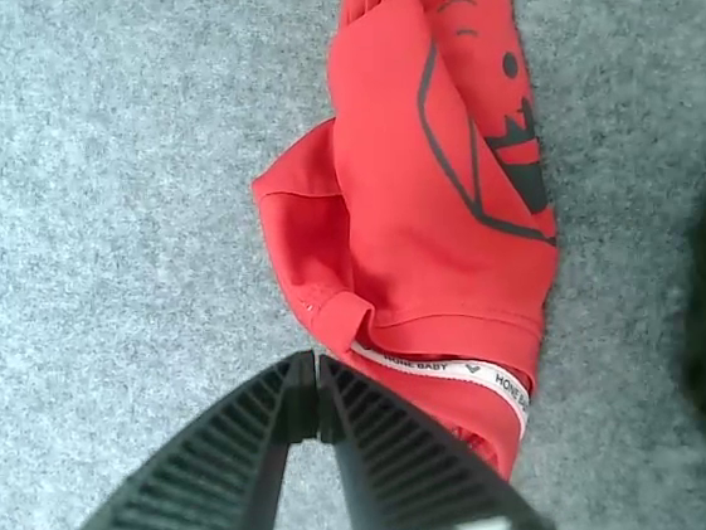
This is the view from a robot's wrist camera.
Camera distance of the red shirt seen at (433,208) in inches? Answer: Depth: 8.3 inches.
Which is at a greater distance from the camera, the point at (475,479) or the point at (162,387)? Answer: Looks like the point at (162,387).
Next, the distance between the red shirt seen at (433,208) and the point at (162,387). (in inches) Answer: Around 6.4 inches, point to point.
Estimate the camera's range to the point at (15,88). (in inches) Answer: Roughly 11.2 inches.
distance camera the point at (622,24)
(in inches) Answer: It's roughly 10.0 inches from the lens.
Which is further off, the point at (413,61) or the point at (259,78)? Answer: The point at (259,78) is further away.
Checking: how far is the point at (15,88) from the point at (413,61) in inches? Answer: Close to 8.2 inches.
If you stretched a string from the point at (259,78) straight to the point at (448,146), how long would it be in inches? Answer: Roughly 4.5 inches.
